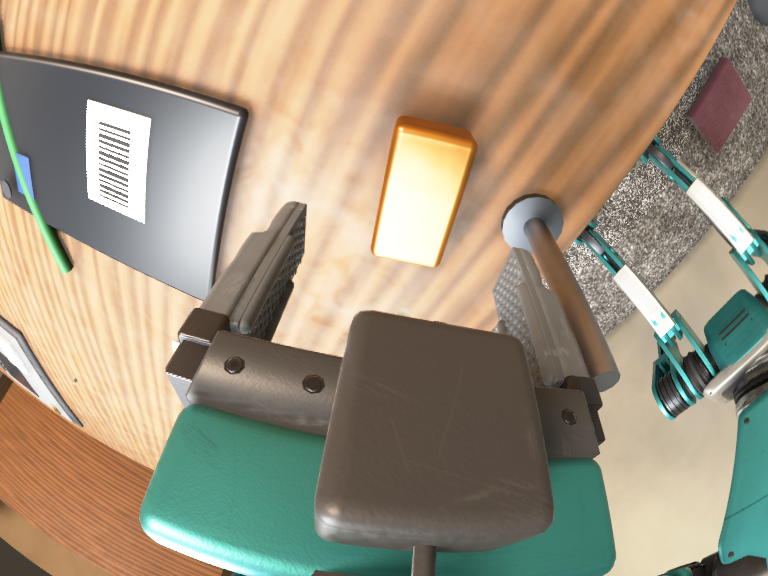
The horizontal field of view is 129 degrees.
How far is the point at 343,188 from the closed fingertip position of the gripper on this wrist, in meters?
0.081

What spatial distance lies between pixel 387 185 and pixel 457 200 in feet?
0.128

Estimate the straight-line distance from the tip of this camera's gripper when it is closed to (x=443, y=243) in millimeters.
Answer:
50

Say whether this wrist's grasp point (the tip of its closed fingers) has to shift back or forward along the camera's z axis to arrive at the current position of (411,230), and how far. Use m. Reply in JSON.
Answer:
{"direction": "forward", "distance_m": 0.038}

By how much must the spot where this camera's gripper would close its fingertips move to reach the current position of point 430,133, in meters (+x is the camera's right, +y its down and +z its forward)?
(0.013, -0.059, 0.001)

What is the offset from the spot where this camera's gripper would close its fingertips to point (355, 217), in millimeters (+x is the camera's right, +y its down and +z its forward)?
(-30, -29, 69)

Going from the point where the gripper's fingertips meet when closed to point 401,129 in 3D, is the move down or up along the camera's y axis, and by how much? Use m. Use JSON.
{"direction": "up", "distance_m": 0.061}

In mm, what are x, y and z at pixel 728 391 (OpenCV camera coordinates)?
(531, 160, 316)

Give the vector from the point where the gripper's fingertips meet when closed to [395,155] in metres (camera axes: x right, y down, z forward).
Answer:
(-0.005, -0.050, 0.010)

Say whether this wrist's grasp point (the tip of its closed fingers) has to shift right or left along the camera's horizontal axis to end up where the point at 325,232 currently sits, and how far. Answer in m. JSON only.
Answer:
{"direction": "left", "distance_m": 0.052}

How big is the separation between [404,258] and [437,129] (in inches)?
3.16

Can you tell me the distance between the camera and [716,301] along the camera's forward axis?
80.5 cm

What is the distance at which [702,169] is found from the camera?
76.7 centimetres

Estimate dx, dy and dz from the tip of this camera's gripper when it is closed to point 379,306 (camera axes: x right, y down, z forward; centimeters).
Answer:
(-1.4, 3.3, 12.0)

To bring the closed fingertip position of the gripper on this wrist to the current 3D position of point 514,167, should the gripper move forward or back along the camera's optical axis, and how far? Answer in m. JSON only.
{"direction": "forward", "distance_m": 0.035}

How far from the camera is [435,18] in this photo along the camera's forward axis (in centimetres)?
14.1

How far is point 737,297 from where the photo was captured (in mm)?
342

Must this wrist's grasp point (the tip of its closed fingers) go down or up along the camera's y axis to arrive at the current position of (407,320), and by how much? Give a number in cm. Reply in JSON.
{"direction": "down", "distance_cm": 2.4}

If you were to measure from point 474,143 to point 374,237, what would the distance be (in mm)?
80

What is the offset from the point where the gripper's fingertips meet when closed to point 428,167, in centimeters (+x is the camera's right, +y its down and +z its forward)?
(1.3, -4.4, 1.2)
